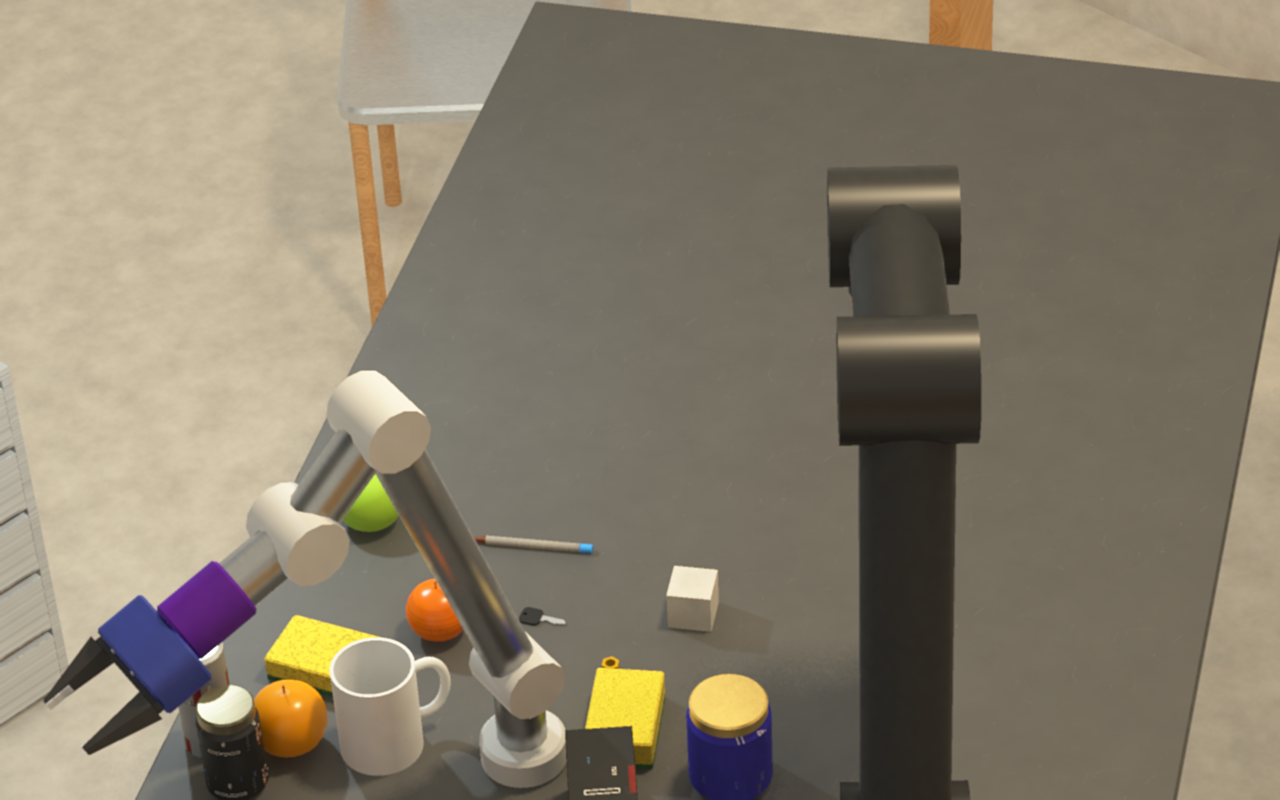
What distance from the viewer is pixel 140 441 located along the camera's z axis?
17.178 ft

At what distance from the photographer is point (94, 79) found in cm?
599.7

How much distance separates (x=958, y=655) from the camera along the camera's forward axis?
3479 mm

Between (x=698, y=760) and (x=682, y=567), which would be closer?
(x=698, y=760)

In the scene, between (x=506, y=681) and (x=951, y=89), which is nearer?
(x=506, y=681)

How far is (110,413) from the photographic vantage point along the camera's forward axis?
5290 mm

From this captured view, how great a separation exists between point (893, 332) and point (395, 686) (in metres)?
0.791

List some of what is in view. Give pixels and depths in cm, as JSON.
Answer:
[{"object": "pen", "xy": [535, 544], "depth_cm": 362.2}]

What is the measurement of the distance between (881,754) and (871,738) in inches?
0.66

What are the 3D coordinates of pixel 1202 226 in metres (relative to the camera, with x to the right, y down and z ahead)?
(0.655, -0.202, 4.013)

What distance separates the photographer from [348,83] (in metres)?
5.140

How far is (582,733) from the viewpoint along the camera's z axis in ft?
10.825

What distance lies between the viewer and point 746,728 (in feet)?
10.731

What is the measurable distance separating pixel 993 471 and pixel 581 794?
695mm

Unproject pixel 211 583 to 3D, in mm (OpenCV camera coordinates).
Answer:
(-373, 160, 2997)

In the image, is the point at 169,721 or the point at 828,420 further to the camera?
the point at 169,721

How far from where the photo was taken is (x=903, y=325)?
2.862 meters

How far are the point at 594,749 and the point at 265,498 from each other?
0.453 m
